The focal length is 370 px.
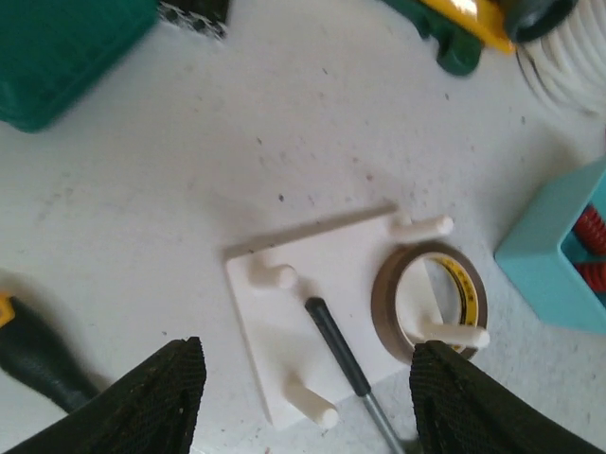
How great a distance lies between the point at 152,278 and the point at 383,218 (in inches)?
7.07

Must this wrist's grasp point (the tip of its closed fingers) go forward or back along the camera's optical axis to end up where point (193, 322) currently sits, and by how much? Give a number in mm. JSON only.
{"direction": "forward", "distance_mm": 154}

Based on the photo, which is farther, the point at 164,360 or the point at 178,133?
the point at 178,133

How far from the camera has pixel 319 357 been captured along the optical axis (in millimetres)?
276

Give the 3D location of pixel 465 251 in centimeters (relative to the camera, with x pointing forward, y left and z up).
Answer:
(34.8, -14.8, -1.8)

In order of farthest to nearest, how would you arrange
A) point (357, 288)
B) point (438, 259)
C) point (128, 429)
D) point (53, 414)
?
point (438, 259)
point (357, 288)
point (53, 414)
point (128, 429)

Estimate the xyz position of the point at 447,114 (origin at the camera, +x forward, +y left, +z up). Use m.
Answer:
(0.367, -0.138, 0.117)

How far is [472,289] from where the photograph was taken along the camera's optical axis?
0.993 feet

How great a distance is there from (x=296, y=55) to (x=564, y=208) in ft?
0.885

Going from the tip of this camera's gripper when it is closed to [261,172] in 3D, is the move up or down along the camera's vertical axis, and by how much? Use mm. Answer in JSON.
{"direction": "up", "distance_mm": 79}

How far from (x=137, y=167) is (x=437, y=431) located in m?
0.240

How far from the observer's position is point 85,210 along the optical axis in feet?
0.773

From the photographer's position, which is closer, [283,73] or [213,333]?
[213,333]

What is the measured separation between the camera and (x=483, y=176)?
1.220ft

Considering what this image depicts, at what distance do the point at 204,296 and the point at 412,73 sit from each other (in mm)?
283

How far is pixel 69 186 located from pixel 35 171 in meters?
0.021

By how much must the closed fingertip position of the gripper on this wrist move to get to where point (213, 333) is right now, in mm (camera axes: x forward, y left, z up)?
(157, 66, -36)

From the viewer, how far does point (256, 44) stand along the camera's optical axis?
30.0cm

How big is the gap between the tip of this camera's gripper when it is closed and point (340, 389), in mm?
204

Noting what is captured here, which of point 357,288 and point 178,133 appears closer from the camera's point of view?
point 178,133

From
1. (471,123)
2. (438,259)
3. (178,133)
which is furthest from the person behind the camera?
(471,123)

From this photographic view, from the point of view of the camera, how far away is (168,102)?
26.7cm

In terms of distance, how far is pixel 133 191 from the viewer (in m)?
0.248

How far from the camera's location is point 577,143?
17.28 inches

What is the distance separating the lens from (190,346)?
0.097 m

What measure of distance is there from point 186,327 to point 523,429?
0.225 metres

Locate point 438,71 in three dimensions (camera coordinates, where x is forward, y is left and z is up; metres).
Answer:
(0.372, -0.132, 0.163)
